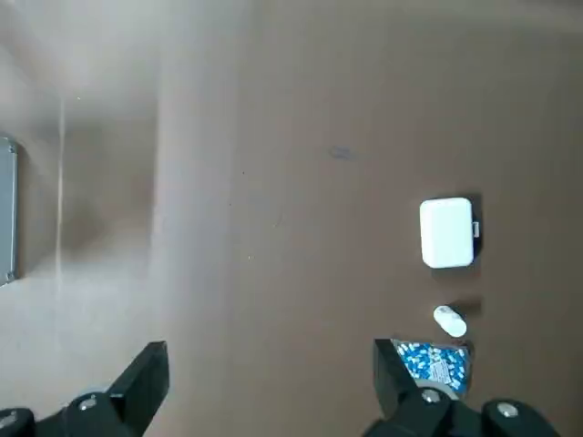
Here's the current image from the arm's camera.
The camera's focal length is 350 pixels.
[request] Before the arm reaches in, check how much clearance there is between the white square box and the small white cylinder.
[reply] approximately 2.9in
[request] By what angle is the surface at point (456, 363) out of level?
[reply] approximately 5 deg
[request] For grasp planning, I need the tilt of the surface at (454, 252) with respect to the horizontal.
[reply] approximately 1 deg
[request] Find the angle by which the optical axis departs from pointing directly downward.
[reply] approximately 6 deg
